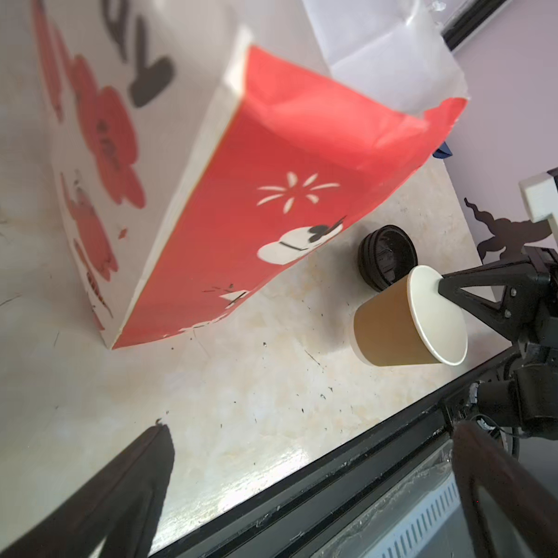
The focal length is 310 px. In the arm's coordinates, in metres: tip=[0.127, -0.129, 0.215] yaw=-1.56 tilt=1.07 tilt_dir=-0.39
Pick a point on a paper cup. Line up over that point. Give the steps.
Paper cup: at (404, 321)
Where the gripper would land: (158, 441)
Error right in the image: about 0.161 m
Error up in the image: about 0.087 m
Image right, in the arm's axes = (cos(yaw), sin(yaw)) = (cos(-1.56), sin(-1.56)) = (0.011, -1.000)
Image up, in the arm's axes = (-sin(yaw), cos(yaw)) = (1.000, 0.011)
Move = error right * image right + error up * image up = 0.161 * (0.011, -1.000) + 0.087 * (1.000, 0.011) = (0.089, -0.160) m
Goal = tip + move = (0.127, -0.129) + (0.089, -0.160) = (0.216, -0.289) m
Length of the move = sqrt(0.089^2 + (-0.160)^2) = 0.183 m
Lined up before moving (within 0.02 m)? 0.183 >= 0.02, so no
